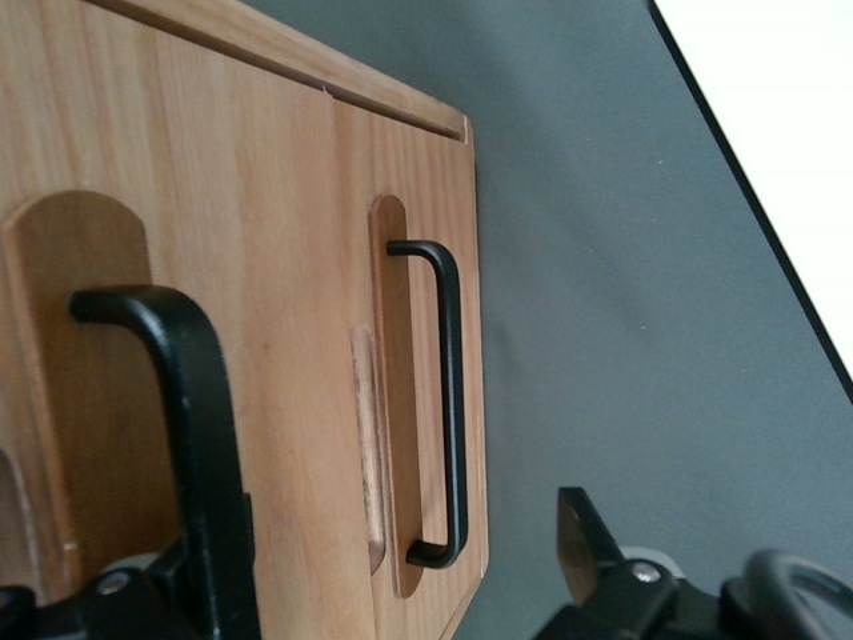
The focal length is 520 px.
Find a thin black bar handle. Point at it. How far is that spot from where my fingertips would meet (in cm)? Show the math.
Where the fingertips would meet: pixel (400, 497), depth ≈ 15.5 cm
Thin black bar handle: pixel (176, 332), depth ≈ 10.4 cm
Ahead = object depth - fingertip depth = 10.4 - 15.5 = -5.1 cm
Right of the fingertips ≈ -4.3 cm
Down from the fingertips ≈ -5.1 cm
Straight-line distance = sqrt(ahead^2 + right^2 + down^2) = sqrt((-5.1)^2 + (-4.3)^2 + (-5.1)^2) = 8.4 cm
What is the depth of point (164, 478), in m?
0.13
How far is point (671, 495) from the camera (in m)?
0.34
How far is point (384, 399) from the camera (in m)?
0.25
